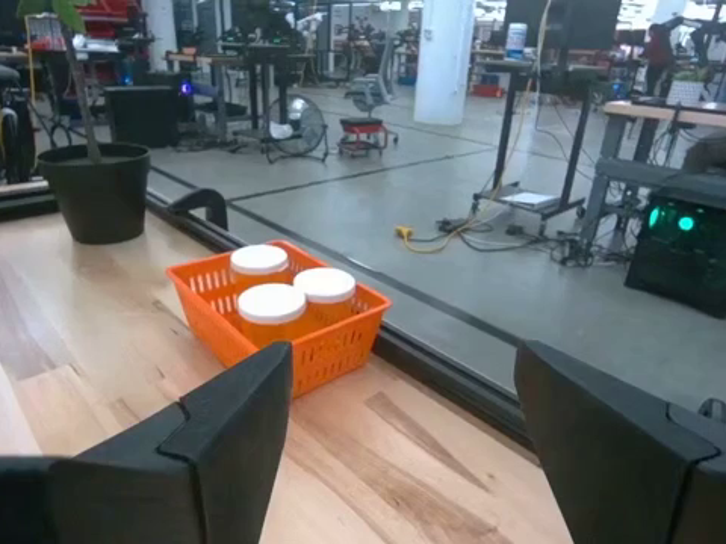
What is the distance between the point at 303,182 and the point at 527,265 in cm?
193.4

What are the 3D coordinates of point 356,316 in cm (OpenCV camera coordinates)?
(-0.5, 3.1, 34.1)

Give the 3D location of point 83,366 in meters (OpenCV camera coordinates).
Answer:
(-0.211, 0.071, 0.366)

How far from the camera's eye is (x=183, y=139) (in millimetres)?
4778

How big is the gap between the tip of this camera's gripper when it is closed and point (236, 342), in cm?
22.9

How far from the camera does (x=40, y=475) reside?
0.114 feet

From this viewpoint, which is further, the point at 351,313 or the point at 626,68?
the point at 626,68

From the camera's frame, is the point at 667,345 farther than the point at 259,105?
No

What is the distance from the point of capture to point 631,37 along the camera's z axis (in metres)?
3.15

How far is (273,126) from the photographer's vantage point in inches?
181.30

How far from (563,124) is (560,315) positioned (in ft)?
6.14

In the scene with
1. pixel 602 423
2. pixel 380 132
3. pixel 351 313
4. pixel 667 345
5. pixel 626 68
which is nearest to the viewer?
pixel 602 423

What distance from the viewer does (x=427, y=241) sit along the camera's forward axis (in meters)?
2.90

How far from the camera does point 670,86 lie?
241.1cm

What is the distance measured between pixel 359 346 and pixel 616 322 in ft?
6.83

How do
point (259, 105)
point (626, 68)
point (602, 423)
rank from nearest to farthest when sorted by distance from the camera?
point (602, 423) < point (626, 68) < point (259, 105)

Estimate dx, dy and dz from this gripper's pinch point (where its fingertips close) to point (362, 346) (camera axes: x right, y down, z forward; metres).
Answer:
(-0.010, 0.036, 0.256)

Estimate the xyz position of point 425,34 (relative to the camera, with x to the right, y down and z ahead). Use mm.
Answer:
(619, -2349, 4845)

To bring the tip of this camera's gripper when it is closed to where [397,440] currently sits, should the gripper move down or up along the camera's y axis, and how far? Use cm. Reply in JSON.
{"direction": "down", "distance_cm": 9.0}

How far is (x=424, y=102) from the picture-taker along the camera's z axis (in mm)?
5057

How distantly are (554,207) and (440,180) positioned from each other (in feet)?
3.74

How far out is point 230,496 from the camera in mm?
70

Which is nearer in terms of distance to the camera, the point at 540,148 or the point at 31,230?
the point at 31,230

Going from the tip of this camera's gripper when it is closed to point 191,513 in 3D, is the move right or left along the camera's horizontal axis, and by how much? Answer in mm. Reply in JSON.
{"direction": "left", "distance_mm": 30}

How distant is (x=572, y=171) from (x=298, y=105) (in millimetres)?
2601

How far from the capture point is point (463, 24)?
475.7 cm

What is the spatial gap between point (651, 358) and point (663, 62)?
163.9 cm
